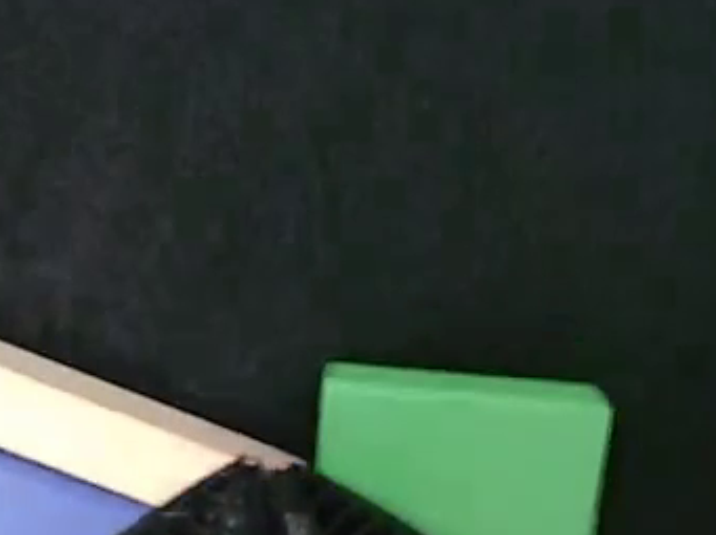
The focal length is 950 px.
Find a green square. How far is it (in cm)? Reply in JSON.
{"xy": [488, 462], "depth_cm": 11.7}
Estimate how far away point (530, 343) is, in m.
0.125
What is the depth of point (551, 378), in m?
0.127
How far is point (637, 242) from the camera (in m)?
0.122
